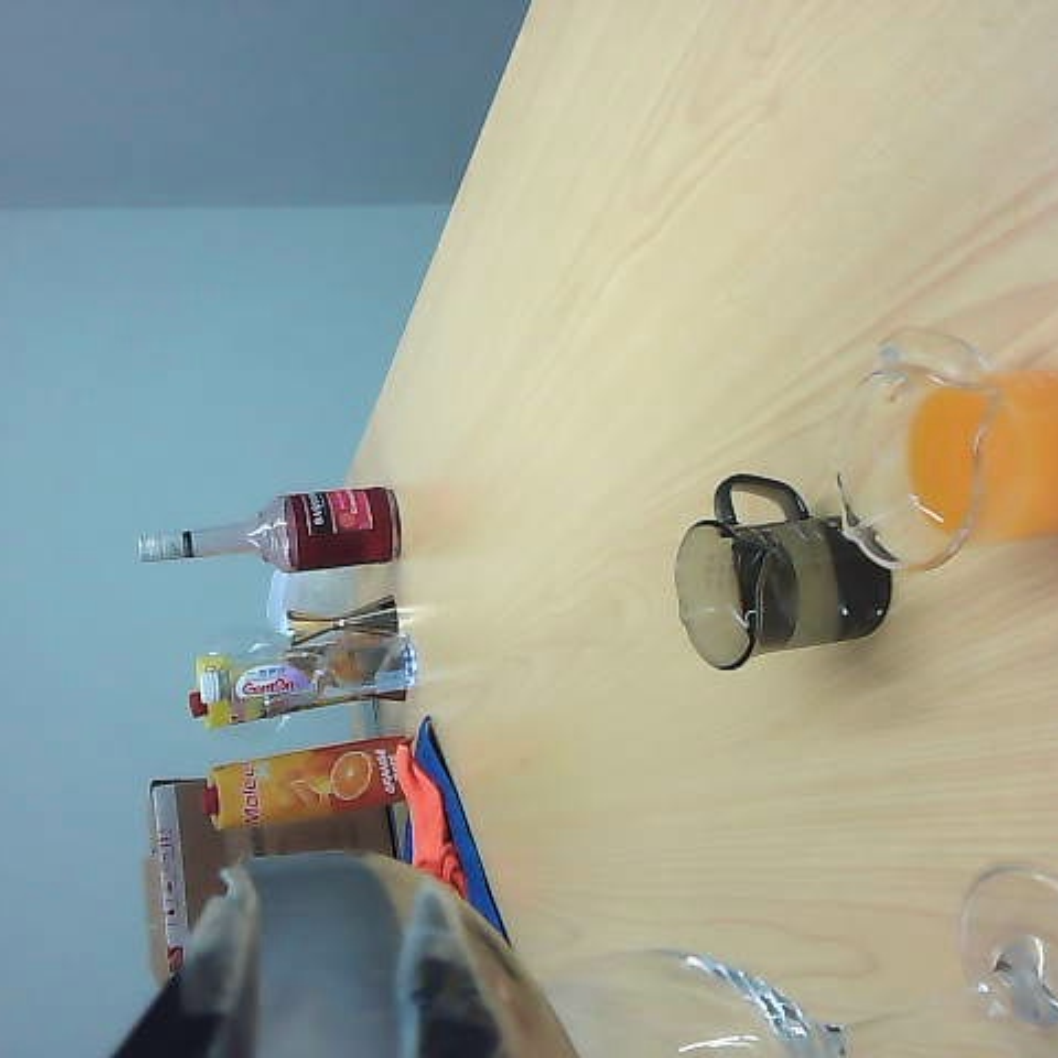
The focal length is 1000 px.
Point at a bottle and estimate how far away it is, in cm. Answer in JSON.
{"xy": [338, 527], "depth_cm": 113.0}
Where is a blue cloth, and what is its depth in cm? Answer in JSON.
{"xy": [426, 748], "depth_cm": 108.6}
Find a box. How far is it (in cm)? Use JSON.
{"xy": [190, 849], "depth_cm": 127.8}
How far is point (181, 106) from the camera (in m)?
2.34
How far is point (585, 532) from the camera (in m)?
0.65
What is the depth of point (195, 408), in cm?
250.1
